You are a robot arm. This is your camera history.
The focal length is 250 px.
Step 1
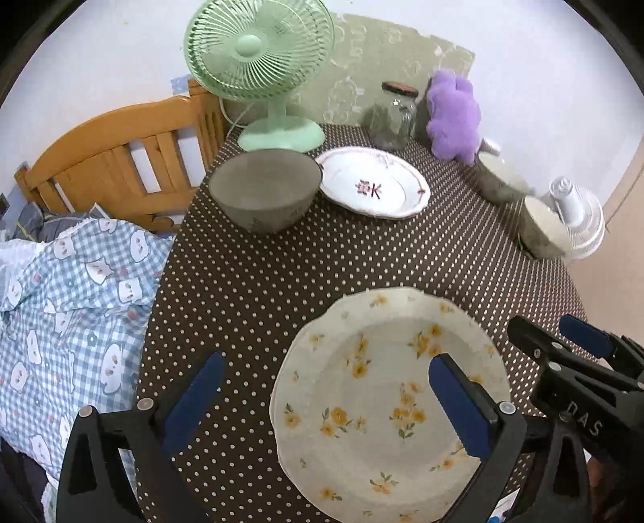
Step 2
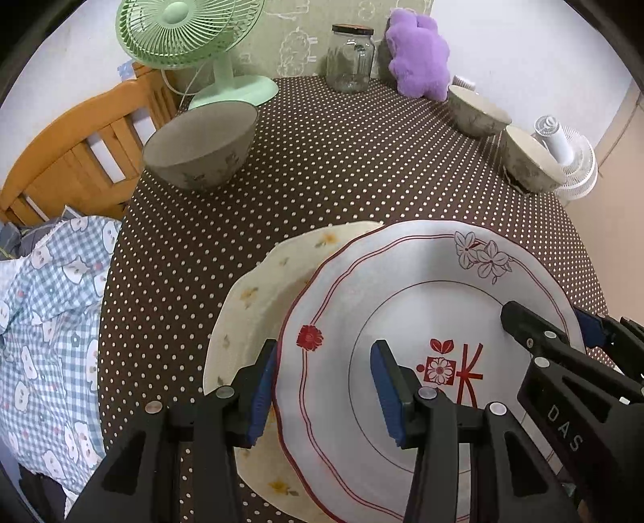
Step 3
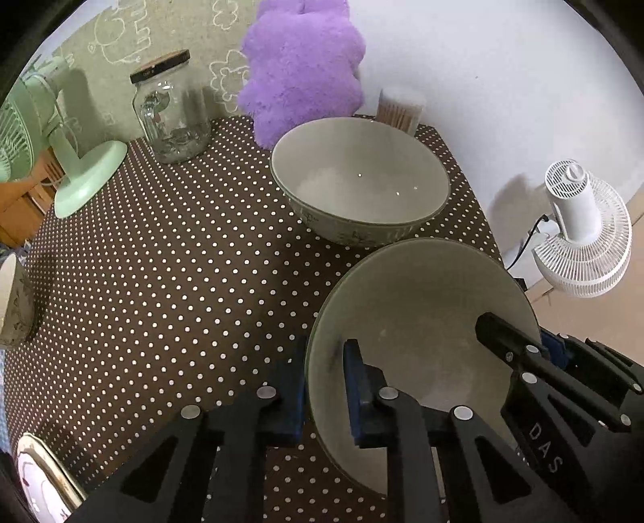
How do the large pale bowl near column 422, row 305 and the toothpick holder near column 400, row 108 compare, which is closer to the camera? large pale bowl
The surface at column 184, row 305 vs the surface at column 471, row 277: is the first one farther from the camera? Yes.
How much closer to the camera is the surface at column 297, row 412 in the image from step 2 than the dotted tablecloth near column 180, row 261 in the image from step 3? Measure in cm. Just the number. 9.6
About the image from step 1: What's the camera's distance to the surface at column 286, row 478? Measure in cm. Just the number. 15.0
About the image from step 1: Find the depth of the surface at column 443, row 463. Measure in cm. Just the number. 14.4
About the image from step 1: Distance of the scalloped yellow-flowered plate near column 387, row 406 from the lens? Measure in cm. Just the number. 17.8
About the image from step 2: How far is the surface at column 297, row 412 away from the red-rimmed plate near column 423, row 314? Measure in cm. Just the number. 8.5
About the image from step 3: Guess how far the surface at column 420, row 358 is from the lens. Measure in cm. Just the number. 12.7
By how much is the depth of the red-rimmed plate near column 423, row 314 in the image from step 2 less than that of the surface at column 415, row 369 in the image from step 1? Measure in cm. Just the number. 6.3
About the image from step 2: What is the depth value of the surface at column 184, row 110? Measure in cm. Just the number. 32.6
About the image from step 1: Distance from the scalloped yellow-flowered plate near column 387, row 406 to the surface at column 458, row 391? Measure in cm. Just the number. 11.8
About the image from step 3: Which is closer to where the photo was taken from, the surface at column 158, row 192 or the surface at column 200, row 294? surface at column 200, row 294
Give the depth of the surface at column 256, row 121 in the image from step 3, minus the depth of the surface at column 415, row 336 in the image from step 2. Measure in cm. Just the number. 9.7
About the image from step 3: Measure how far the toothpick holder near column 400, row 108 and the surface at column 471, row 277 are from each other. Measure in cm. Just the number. 21.7
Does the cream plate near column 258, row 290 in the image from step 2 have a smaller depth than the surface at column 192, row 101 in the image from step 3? Yes.
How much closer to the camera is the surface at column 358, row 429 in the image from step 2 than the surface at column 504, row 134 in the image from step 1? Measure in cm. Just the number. 36.6
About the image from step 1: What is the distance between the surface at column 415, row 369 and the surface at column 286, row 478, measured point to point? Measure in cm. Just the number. 14.4
